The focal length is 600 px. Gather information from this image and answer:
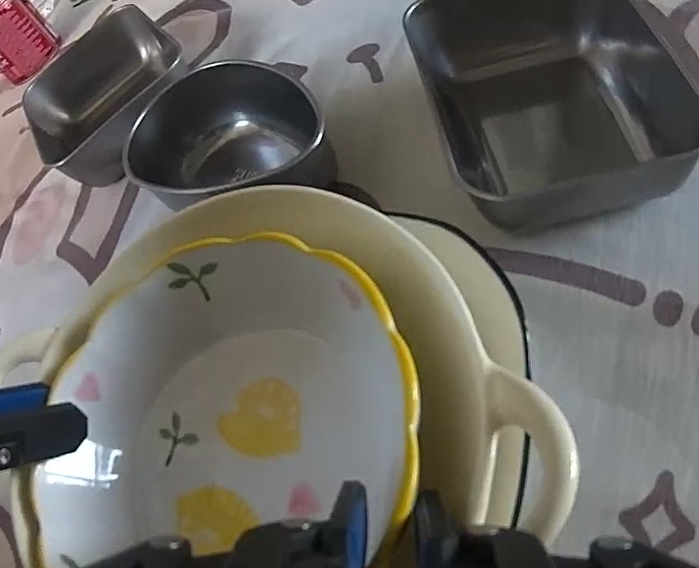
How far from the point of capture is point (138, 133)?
30.3 centimetres

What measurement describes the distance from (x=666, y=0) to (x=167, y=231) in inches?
11.73

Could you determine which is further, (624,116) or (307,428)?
(624,116)

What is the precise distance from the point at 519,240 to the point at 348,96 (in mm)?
136

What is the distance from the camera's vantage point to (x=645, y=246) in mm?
227

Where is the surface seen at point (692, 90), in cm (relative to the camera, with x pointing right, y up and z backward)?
(13.2, 8.1, -20.2)

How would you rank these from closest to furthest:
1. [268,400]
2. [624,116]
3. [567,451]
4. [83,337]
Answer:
[567,451] → [268,400] → [83,337] → [624,116]

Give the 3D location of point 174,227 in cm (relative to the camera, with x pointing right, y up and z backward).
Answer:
(-6.1, 2.1, -20.6)

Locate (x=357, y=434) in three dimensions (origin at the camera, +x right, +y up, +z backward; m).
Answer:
(0.002, -0.040, -0.156)

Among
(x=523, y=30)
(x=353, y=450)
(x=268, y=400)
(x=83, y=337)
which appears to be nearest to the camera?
(x=353, y=450)

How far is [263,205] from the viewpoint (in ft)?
0.65

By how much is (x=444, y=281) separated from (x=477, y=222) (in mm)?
104

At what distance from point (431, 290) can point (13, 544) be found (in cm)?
26.4

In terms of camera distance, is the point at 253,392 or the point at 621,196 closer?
the point at 253,392

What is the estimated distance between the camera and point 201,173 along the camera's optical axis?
0.32 meters

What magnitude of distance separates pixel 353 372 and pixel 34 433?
0.370 ft

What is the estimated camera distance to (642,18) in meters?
0.23

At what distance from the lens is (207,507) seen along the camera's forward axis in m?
0.17

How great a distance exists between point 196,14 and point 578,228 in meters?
0.34

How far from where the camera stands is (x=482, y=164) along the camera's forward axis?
26.6cm

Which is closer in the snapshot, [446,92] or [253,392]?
[253,392]

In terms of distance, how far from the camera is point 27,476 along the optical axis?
178mm

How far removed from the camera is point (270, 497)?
0.549 ft
